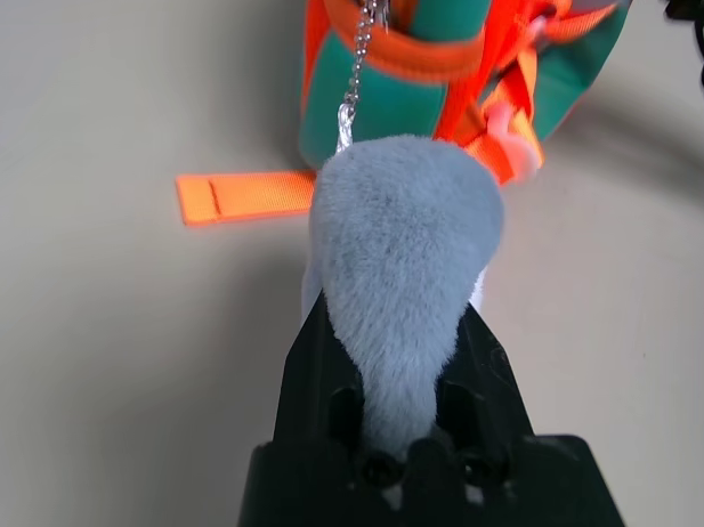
Question: closest to cam between the surface at (294,382) and the surface at (82,480)?
Answer: the surface at (294,382)

Question: Could you estimate how far the surface at (401,477) is from the camera?
Answer: 62 millimeters

Question: How far away does the surface at (121,432) sit from the point where this was shot?
Answer: 156 millimeters

Question: Depth reading at the surface at (577,70)?
Answer: 215 millimeters

Question: the depth at the surface at (53,347)?
Answer: 161 millimeters

Question: How far is the surface at (401,477) from the surface at (71,375)?
Answer: 144 millimeters

